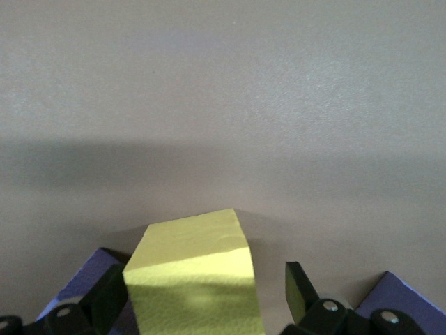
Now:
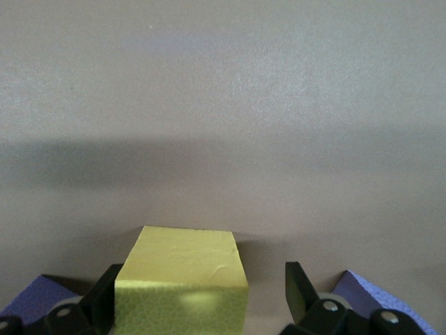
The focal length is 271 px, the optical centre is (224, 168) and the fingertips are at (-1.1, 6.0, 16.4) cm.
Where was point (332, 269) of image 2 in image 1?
[372, 268]
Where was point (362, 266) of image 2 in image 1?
[403, 268]
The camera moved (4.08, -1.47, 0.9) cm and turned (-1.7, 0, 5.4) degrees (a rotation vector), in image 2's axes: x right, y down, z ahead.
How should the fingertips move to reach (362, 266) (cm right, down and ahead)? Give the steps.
In image 1: (403, 268)
Lens distortion: small
Without the rotation = (403, 268) rotated by (1.7, 0, -5.4) degrees = (409, 242)
Parallax in x = 409 - 362 = 47 px
Pixels from centre = 409 - 224 = 185 px
Depth = (focal length * move right - pixels from centre * move ahead) / parallax = (271 * 4.08 - 185 * 0.9) / 47 = (1105.68 - 166.5) / 47 = 939.18 / 47 = 20.0 cm
Right of the camera ~ 10.3 cm
Down from the camera ~ 7.3 cm
Offset = (right, down, depth) - fingertips = (10.3, 7.3, 20.0) - (-1.1, 6.0, 16.4) = (11.4, 1.3, 3.6) cm
Would the fingertips close on that exact spot? no
